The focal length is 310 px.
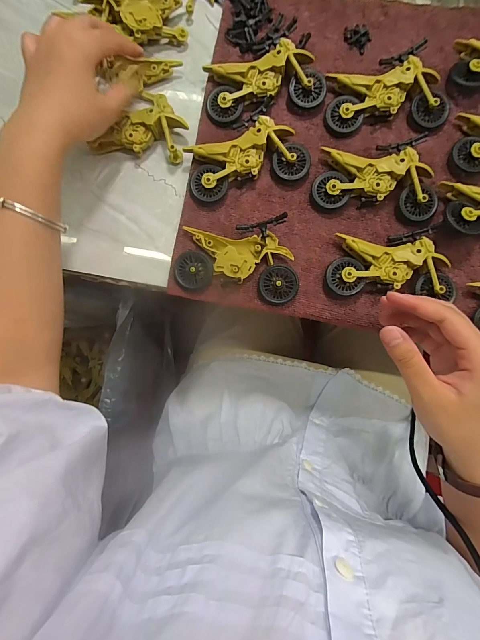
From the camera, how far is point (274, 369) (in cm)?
44.3

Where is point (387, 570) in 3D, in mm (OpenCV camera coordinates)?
(92, 156, 195)

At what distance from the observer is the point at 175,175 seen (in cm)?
32.5

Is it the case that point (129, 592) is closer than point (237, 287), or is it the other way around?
point (129, 592)

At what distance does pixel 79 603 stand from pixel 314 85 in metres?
0.419

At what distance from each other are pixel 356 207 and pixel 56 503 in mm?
334

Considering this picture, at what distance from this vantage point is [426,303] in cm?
22.9

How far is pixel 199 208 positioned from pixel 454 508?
356 mm

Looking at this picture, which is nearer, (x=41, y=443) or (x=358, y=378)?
(x=41, y=443)

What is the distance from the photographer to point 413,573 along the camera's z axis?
0.195 meters

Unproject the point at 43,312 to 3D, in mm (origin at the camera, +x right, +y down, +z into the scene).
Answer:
(-162, -6, 258)

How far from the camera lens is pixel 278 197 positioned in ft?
1.034

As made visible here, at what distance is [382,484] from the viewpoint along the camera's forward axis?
1.180ft

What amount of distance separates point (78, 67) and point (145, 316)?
0.300 meters

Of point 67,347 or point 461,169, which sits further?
point 67,347

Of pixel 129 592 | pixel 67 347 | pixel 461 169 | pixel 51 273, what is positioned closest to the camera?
pixel 129 592

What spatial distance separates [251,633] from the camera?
5.84 inches

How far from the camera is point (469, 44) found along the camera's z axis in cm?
30.7

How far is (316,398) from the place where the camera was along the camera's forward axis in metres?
0.440

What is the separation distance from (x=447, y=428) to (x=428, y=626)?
0.112 m

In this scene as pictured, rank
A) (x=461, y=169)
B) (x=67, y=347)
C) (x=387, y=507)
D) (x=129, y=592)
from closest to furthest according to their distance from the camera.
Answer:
(x=129, y=592), (x=461, y=169), (x=387, y=507), (x=67, y=347)

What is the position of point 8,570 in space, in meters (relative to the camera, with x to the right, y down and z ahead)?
(-0.098, 0.106, 0.133)

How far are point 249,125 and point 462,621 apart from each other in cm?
39.7
